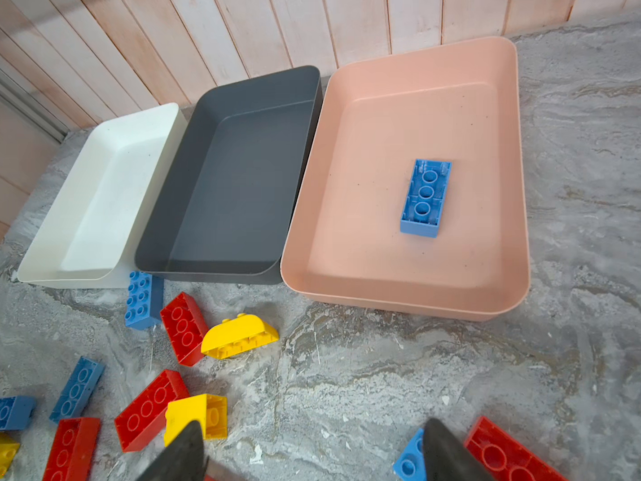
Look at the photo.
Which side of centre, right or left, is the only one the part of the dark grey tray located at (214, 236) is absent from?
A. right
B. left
A
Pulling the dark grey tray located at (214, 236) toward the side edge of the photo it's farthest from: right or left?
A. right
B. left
A
